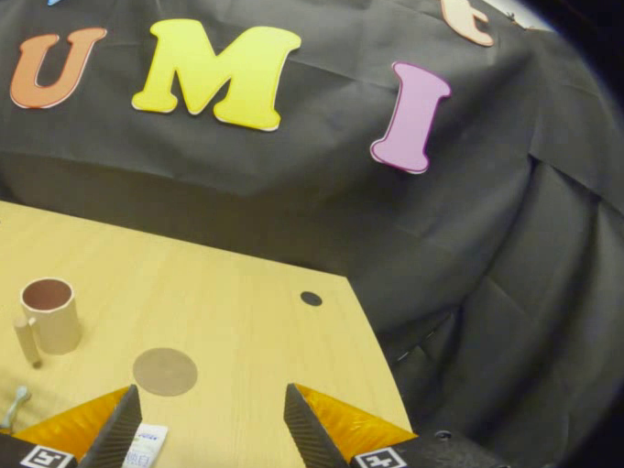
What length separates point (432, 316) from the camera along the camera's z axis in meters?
0.911

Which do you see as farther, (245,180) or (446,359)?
(446,359)

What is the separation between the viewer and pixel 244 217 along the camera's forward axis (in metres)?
0.702

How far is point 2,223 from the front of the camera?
1.454ft

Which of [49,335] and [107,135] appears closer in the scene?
[49,335]

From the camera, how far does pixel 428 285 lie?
33.52 inches

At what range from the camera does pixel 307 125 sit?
2.061 ft

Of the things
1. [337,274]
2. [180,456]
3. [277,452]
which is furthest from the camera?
[337,274]

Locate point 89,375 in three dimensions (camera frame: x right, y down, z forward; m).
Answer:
(-0.275, 0.211, 0.257)

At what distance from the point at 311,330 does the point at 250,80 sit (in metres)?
0.620

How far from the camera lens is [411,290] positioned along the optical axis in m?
0.856

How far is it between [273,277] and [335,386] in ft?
1.092

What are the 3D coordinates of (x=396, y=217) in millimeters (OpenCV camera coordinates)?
(223, -51, 750)

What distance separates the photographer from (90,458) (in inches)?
1.77

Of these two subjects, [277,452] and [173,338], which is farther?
[173,338]

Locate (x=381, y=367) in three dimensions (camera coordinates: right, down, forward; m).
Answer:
(0.156, 0.284, 0.517)

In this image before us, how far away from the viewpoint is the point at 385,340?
37.07 inches

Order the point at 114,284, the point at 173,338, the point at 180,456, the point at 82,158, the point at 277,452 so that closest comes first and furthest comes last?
the point at 180,456 → the point at 277,452 → the point at 173,338 → the point at 114,284 → the point at 82,158

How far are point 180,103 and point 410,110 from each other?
540mm

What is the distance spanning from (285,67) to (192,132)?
0.922 ft

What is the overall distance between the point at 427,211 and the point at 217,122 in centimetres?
57.6

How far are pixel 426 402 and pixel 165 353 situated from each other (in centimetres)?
91.1

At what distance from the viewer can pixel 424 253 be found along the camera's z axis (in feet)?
2.637
